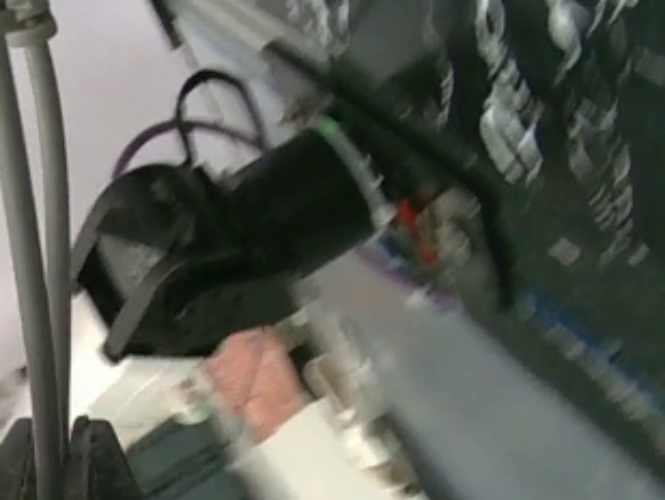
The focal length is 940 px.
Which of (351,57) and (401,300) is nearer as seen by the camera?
(351,57)

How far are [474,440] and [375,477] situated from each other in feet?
1.08

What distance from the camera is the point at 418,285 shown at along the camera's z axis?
1.750 feet

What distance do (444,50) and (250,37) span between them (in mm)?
233

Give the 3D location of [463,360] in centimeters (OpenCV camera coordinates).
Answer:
(6.8, 6.2, 53.8)

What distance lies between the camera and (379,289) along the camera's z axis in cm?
62.0

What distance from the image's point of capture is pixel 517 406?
501 mm

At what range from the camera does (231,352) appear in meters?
1.02

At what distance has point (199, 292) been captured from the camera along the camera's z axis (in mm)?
403

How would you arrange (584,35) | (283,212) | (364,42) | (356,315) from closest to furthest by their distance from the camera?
(584,35) → (364,42) → (283,212) → (356,315)

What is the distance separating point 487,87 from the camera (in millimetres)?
330

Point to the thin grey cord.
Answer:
(24, 231)

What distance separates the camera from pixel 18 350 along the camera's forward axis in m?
0.80

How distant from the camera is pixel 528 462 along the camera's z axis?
54.4 cm

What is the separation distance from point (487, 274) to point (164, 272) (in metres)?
0.14

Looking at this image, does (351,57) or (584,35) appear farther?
(351,57)

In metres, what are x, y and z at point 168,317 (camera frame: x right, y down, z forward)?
(-0.072, 0.030, 0.405)

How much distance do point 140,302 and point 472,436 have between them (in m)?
0.30
